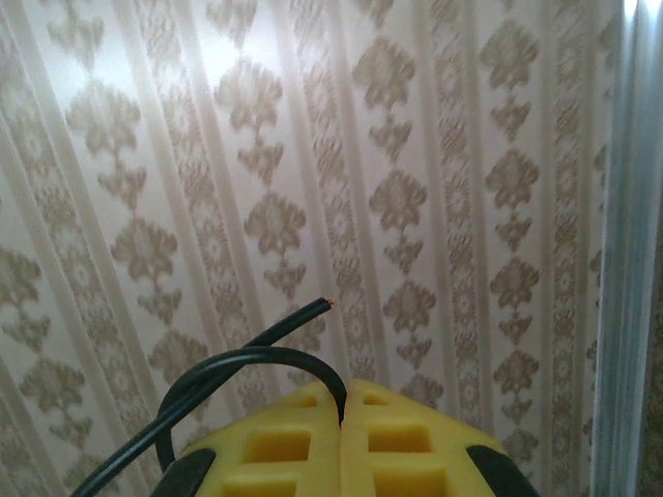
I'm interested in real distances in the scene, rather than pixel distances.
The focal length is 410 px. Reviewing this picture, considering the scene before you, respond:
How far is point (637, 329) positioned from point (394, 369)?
0.324 metres

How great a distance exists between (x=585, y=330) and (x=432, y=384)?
0.229m

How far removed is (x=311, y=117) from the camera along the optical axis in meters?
0.420

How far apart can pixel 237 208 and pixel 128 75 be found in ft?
0.532

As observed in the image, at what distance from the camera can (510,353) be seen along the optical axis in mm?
547

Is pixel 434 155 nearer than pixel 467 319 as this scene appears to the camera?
Yes

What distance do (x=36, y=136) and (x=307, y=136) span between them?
0.260 m

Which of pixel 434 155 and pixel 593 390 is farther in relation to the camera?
pixel 593 390

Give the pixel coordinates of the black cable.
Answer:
(249, 357)

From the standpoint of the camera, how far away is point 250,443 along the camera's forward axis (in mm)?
67

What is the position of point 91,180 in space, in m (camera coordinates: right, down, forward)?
(-0.244, -0.068, 0.402)

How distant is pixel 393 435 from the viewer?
0.072m

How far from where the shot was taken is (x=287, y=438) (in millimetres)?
72

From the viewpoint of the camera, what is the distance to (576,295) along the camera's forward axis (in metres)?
0.537

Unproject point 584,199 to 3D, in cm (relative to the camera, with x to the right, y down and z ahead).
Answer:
(31.1, -6.1, 49.8)

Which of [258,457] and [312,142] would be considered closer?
[258,457]

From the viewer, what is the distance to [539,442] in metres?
0.601

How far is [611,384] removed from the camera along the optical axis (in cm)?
56.6
